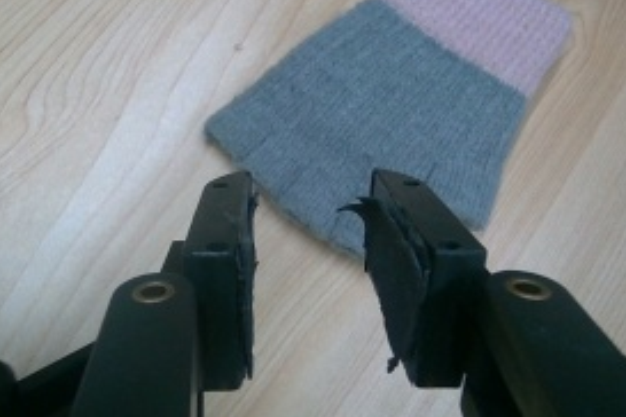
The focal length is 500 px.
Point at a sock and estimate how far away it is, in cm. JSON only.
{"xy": [397, 95], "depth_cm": 21.7}
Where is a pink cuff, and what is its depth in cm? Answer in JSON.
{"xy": [501, 26], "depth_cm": 23.5}
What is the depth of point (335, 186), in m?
0.198
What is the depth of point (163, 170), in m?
0.201
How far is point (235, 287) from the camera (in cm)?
8.3
